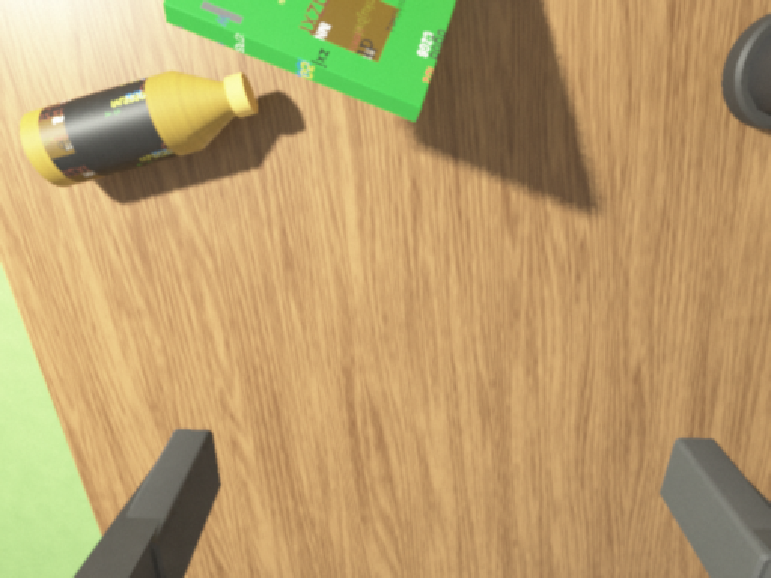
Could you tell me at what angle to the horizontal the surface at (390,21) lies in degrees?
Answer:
42 degrees
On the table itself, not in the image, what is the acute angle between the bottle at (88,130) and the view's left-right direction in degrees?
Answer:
15 degrees
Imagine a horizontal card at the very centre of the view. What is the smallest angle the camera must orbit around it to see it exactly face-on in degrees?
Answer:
19 degrees
